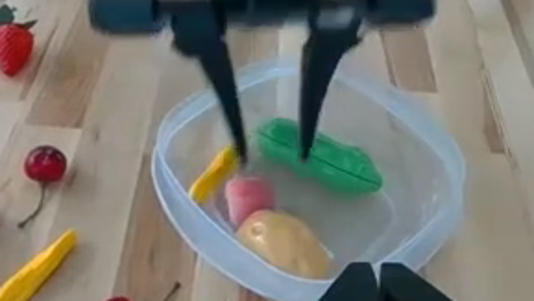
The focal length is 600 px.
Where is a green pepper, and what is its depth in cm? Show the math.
Location: (326, 159)
Edge pixels: (258, 133), (381, 183)
Span in the image = √((381 − 258)² + (183 − 133)²) = 133 px
Real span ≈ 9.0 cm
Depth = focal length × real span / span in the image = 600 × 9.0 / 133 = 40.6 cm
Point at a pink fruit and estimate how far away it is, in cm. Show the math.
Location: (248, 198)
Edge pixels: (228, 205), (267, 185)
Span in the image = √((267 − 228)² + (205 − 185)²) = 44 px
Real span ≈ 2.8 cm
Depth = focal length × real span / span in the image = 600 × 2.8 / 44 = 38.2 cm
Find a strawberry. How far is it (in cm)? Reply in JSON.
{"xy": [10, 41], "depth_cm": 42.2}
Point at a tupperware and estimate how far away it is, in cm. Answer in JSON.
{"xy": [429, 156], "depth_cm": 43.4}
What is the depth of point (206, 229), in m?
0.350
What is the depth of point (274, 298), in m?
0.338
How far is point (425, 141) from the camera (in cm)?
44.4
